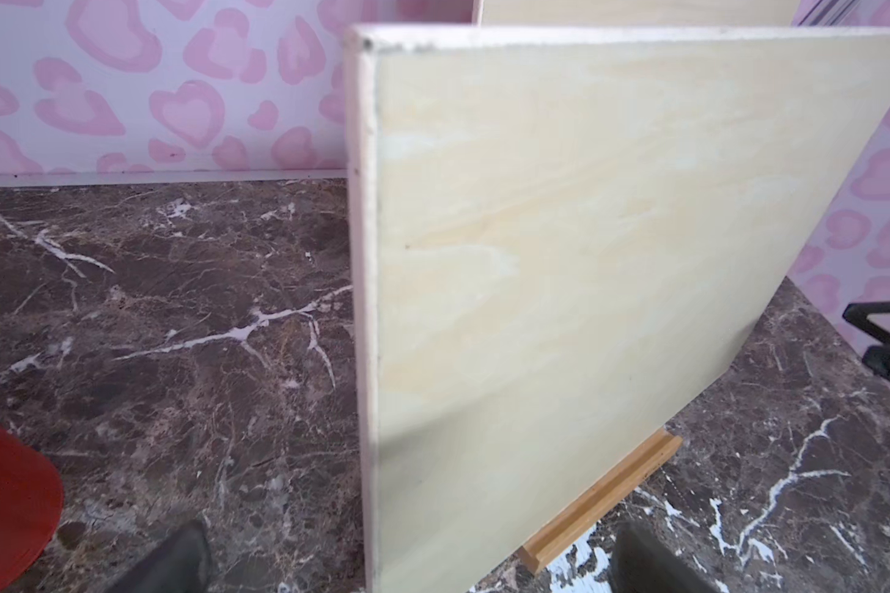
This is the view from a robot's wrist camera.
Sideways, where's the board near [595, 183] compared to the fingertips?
I'd say 58 mm to the right.

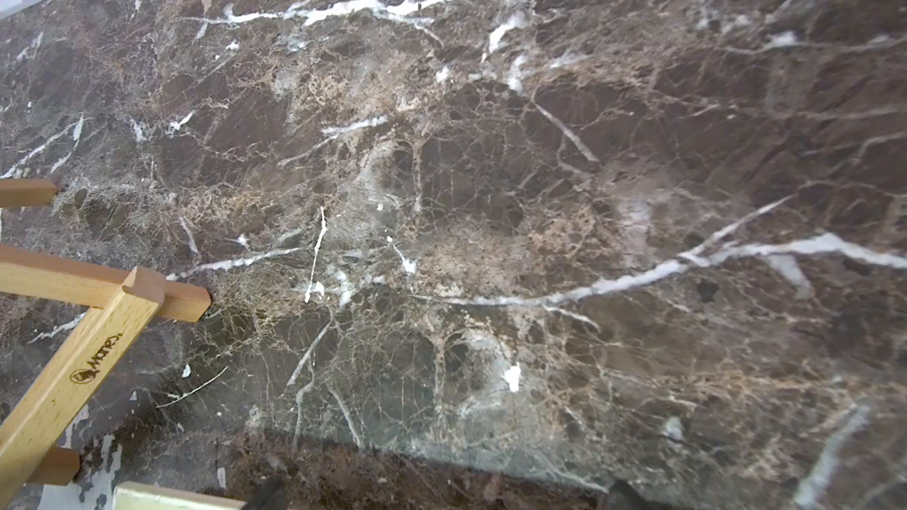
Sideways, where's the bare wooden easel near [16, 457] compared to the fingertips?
I'd say 248 mm to the left.

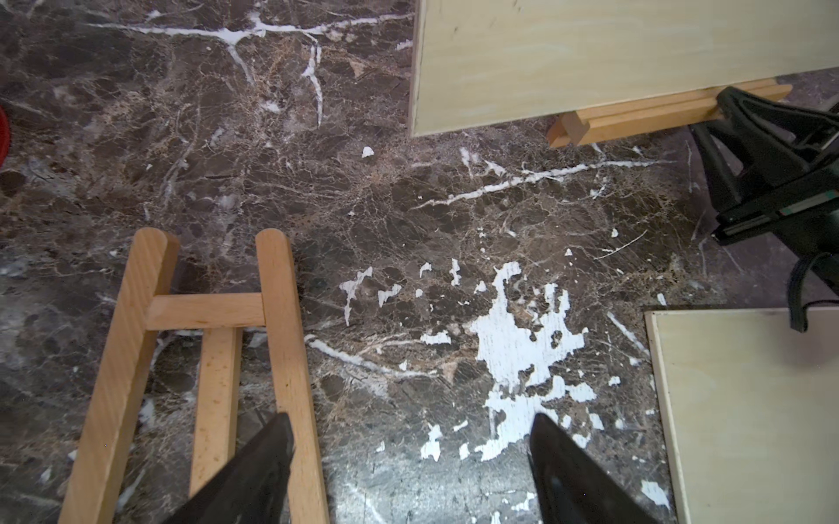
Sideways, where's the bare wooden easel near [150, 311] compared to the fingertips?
I'd say 148 mm to the left.

